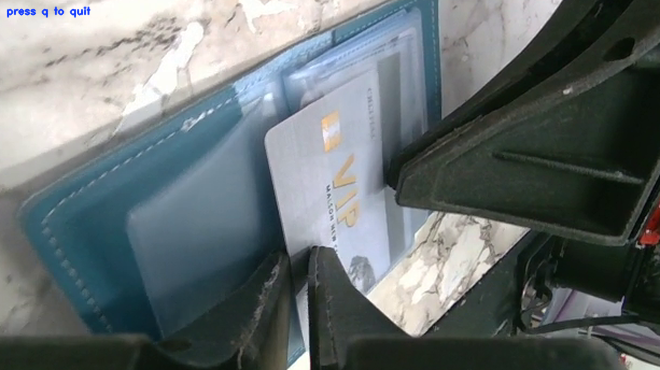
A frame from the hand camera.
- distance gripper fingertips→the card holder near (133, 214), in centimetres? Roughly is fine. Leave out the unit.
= 6
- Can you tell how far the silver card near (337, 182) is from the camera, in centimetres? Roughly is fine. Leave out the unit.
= 16
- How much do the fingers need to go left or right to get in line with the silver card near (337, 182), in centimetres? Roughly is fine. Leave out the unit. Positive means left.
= -1
